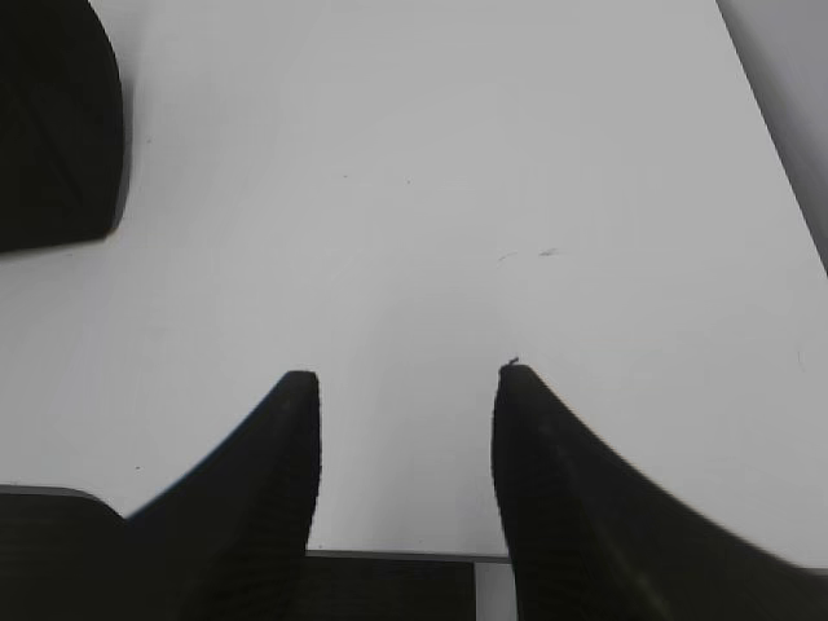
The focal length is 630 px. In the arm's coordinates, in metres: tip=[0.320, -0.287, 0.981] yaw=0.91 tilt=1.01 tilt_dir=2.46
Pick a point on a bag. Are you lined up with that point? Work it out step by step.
Bag: pixel (53, 130)
Where the gripper would land if lowered vertically: (388, 591)
Error right in the picture ≈ -0.185 m
Error up in the picture ≈ 0.222 m
Picture right, in the arm's axes = (cos(yaw), sin(yaw)) = (cos(0.91), sin(0.91)) = (0.614, 0.790)
Picture up, in the arm's axes = (-sin(yaw), cos(yaw)) = (-0.790, 0.614)
Move = error right * picture right + error up * picture up = -0.185 * (0.614, 0.790) + 0.222 * (-0.790, 0.614) = (-0.289, -0.010) m
Goal = tip + move = (0.320, -0.287) + (-0.289, -0.010) = (0.031, -0.297) m
Length of the move = sqrt((-0.289)^2 + (-0.010)^2) = 0.289 m
Lined up (within 0.02 m)? 0.289 >= 0.02, so no
